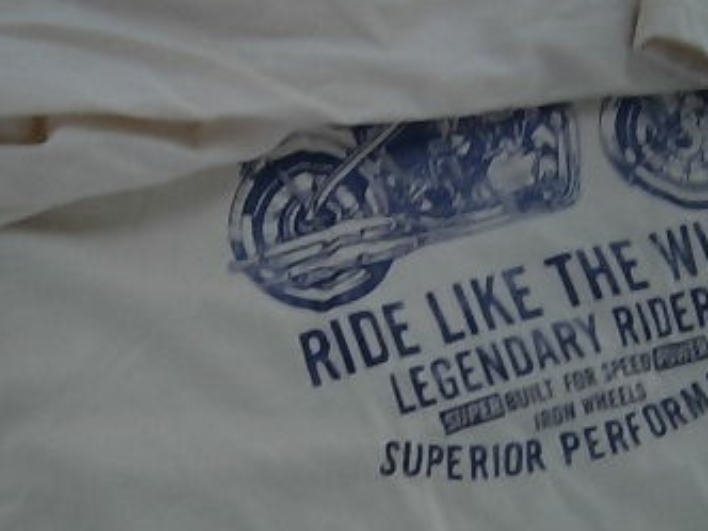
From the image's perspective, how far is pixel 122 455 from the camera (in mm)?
261

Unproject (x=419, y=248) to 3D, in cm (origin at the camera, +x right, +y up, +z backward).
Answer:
(1.9, 0.5, -30.0)

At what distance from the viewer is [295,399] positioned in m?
0.280

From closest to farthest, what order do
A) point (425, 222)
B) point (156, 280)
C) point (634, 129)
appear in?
1. point (156, 280)
2. point (425, 222)
3. point (634, 129)

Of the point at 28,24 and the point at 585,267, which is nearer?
the point at 28,24

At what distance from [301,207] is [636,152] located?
11.0cm

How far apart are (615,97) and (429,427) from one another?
0.401 feet

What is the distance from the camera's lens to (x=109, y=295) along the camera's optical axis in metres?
0.274

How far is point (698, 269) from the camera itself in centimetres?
31.9

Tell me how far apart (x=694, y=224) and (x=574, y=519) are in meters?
0.101

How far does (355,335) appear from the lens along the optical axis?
0.290 meters

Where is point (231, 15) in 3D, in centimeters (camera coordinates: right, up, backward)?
(-3.7, 7.5, -30.3)

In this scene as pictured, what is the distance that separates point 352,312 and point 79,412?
8.3 cm

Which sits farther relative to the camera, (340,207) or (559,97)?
(559,97)

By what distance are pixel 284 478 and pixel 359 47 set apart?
0.434ft

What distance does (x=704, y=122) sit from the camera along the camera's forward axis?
13.08 inches

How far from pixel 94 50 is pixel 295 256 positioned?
8.4cm

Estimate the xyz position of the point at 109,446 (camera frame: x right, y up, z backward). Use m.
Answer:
(-0.066, -0.049, -0.261)

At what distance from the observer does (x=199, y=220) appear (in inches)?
11.29

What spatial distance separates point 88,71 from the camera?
0.946ft

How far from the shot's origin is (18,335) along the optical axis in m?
0.264

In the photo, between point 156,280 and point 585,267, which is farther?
point 585,267

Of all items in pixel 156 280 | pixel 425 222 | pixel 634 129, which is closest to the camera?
pixel 156 280
